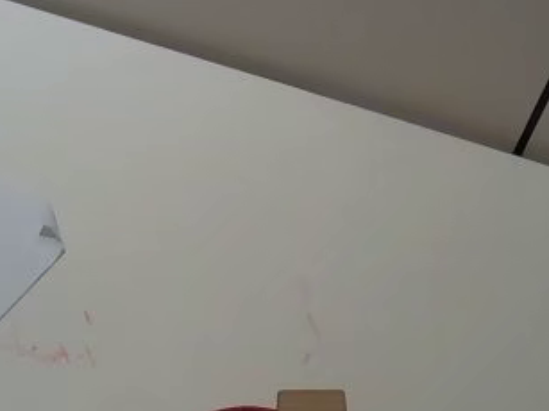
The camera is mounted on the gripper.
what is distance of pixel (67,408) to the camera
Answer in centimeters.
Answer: Around 21.4 centimeters.
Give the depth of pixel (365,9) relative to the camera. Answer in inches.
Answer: Estimated at 13.9 inches.
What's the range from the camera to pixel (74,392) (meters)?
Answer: 0.218 meters, roughly.
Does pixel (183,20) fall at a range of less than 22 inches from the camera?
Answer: yes
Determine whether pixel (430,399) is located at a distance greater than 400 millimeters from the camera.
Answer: no
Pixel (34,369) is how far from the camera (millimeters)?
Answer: I'd estimate 222 millimeters.
